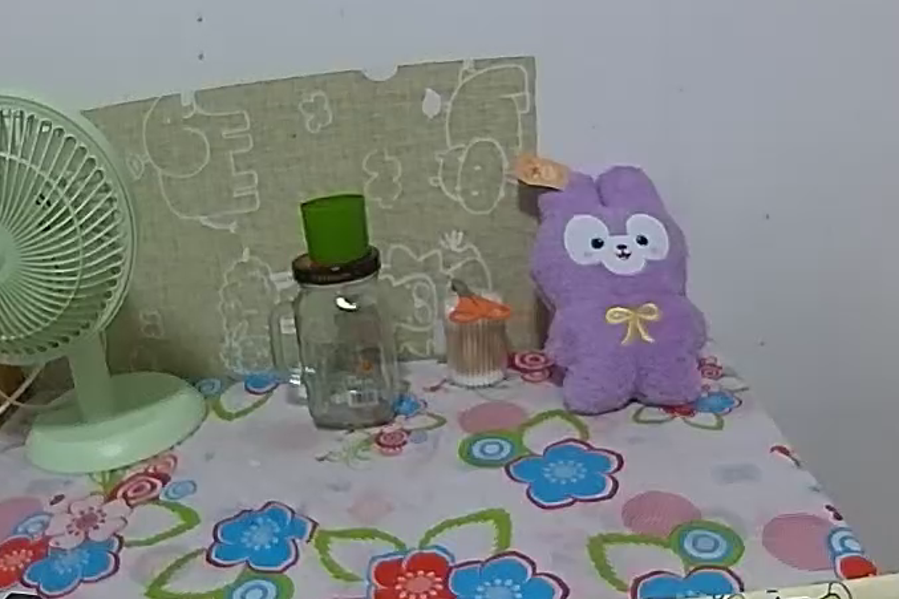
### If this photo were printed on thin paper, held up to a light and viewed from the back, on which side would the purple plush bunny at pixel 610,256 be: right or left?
left

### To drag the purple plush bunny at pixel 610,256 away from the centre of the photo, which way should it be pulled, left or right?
right

